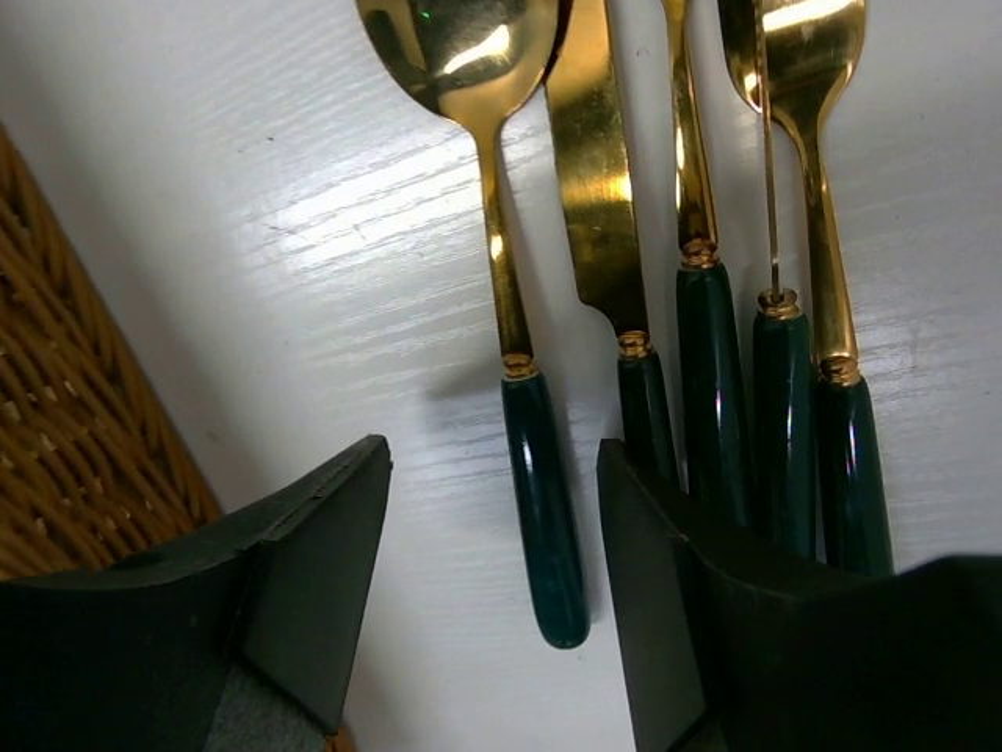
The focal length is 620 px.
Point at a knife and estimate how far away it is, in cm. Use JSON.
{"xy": [583, 86], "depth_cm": 12.1}
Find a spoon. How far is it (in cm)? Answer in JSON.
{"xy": [472, 58], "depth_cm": 12.2}
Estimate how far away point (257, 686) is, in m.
0.076
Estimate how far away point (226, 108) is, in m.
0.142
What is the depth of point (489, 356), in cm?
15.2
